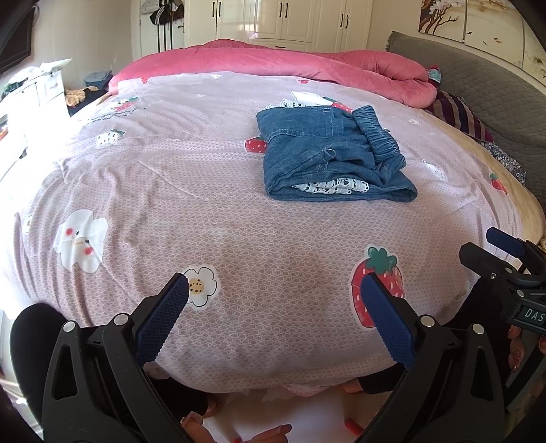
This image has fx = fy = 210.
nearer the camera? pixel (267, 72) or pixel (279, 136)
Pixel (279, 136).
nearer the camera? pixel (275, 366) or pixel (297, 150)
Pixel (275, 366).
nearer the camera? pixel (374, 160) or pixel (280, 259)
Pixel (280, 259).
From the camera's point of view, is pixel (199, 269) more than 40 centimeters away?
Nope.
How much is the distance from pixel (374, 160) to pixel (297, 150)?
8.9 centimeters.
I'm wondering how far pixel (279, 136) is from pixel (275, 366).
21.5 centimeters.
